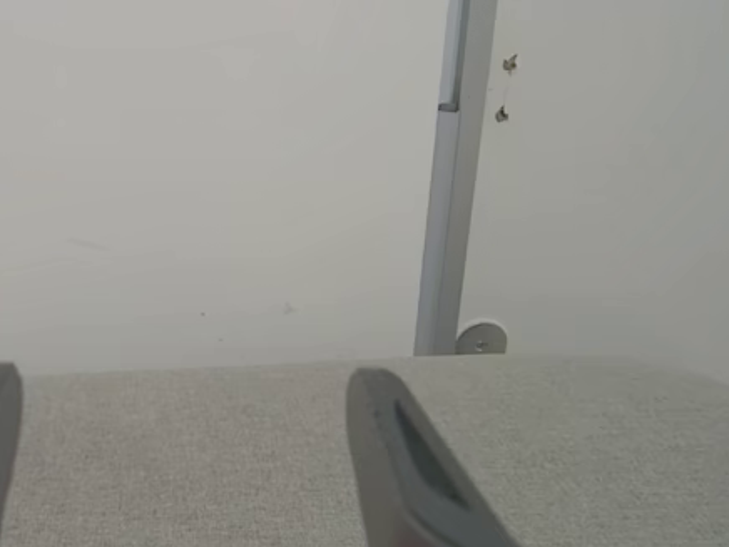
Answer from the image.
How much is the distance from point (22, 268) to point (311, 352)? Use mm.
230
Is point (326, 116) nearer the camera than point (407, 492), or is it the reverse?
point (407, 492)
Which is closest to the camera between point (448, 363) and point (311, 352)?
point (448, 363)
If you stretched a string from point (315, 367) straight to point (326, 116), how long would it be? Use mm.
194
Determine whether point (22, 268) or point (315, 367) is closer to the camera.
point (315, 367)
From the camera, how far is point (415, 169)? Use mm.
617
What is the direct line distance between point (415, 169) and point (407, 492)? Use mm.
537
